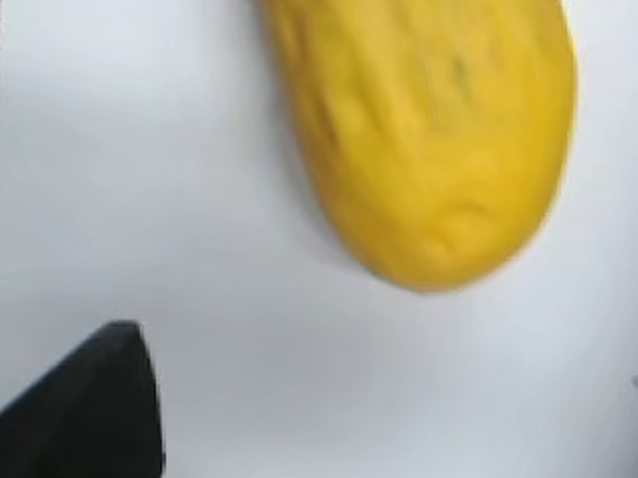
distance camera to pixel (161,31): 22.7 centimeters
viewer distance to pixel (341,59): 18.0 centimeters
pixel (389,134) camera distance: 17.7 centimeters
